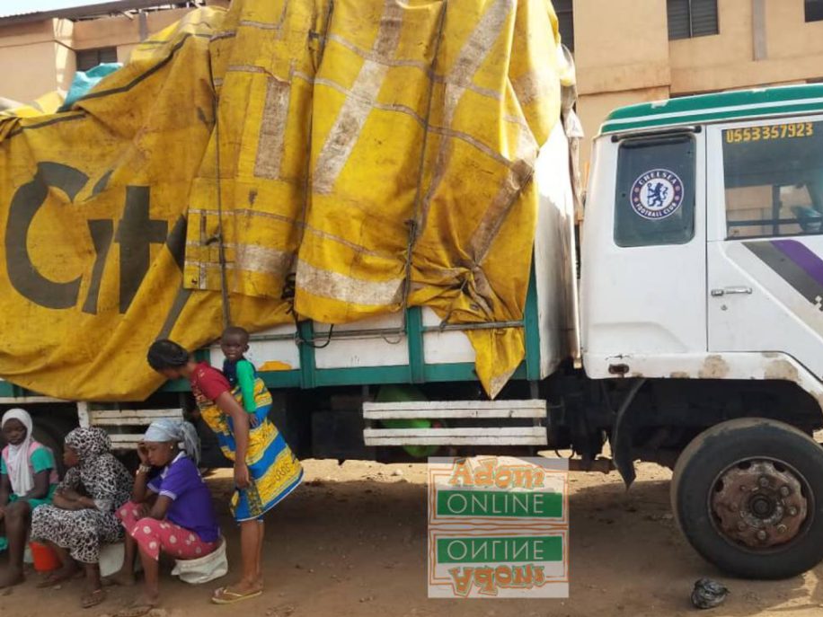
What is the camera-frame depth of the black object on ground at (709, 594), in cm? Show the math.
Opposite edges: (690, 594), (728, 594)
Real span parallel to the image plane: about 17.8 cm
Span in pixels = 728 - 690 = 38 px
Focal length: about 750 px
Depth = focal length * real span / span in pixels = 750 * 17.8 / 38 = 351.3 cm
